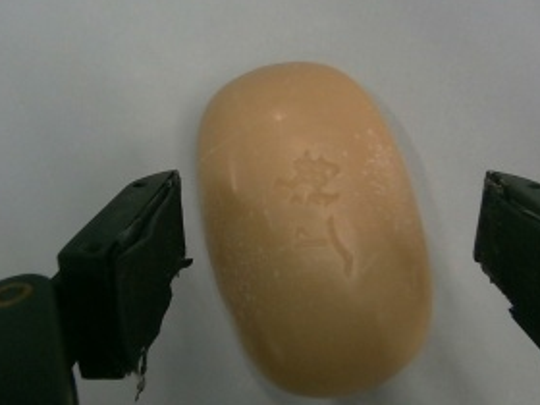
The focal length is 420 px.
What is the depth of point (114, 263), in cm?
6.4
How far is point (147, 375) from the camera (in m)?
0.12
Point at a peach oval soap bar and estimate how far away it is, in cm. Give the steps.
Pixel: (317, 222)
Endpoints: (211, 258), (415, 199)
Span in pixels = √((415 - 211)² + (258 - 199)²) = 212 px
True span ≈ 5.8 cm
Distance from the camera = focal length × true span / span in pixels = 420 × 5.8 / 212 = 11.5 cm
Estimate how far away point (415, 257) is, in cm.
11.3
